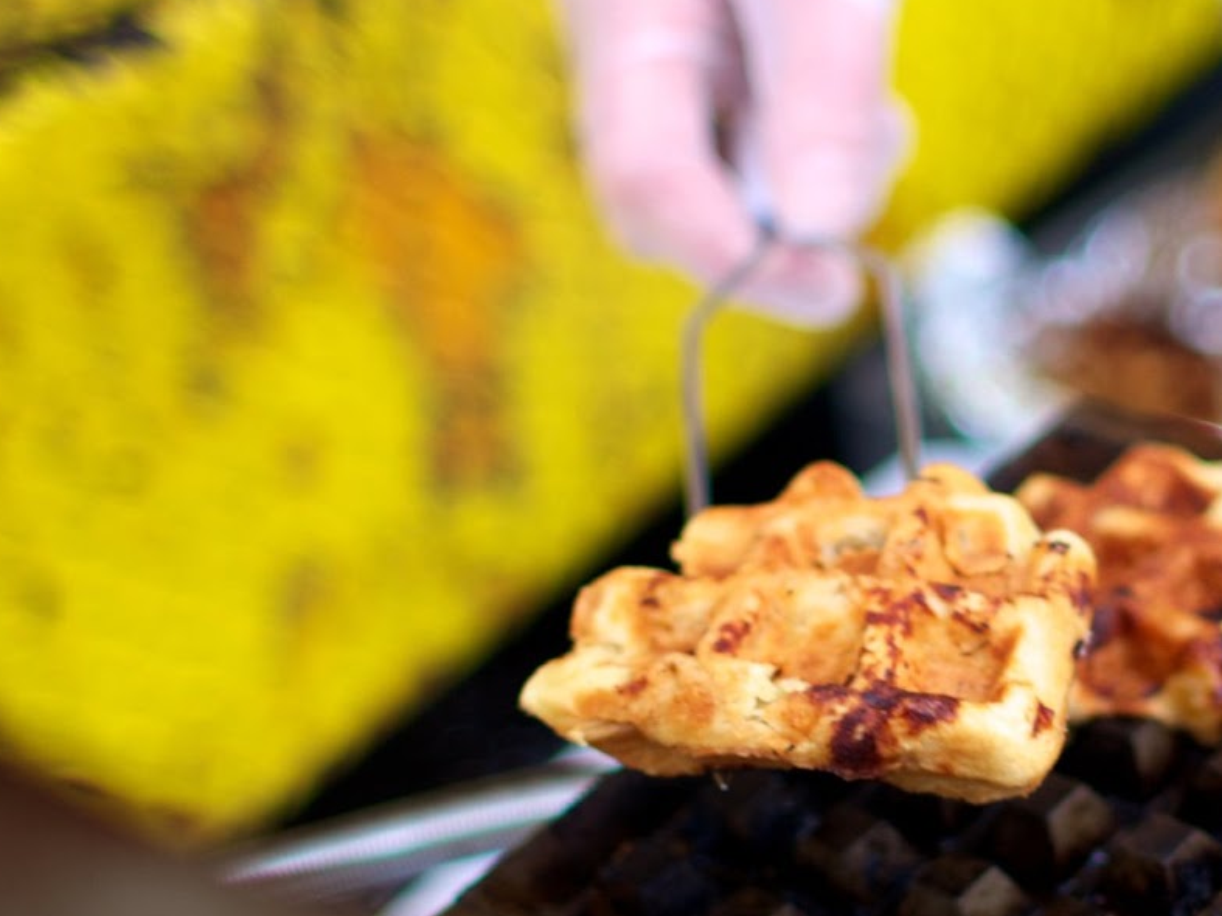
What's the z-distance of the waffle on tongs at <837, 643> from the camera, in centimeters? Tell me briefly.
Around 57.6 cm.
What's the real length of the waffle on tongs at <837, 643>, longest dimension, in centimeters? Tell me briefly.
10.3 cm, roughly.
